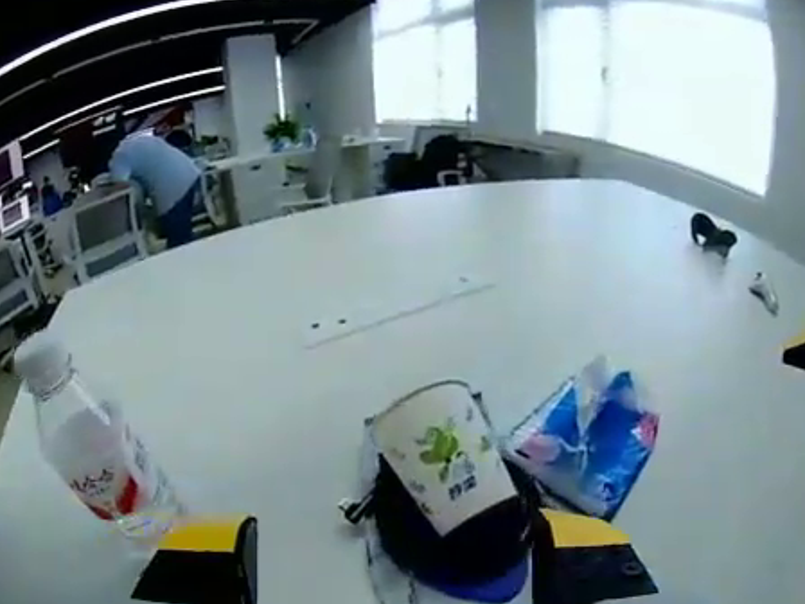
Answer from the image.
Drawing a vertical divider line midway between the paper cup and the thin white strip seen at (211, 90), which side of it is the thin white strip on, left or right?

Left

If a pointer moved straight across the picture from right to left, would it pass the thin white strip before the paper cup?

No

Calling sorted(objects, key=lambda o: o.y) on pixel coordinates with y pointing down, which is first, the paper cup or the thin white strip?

The thin white strip

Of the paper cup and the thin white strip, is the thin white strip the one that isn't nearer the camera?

Yes

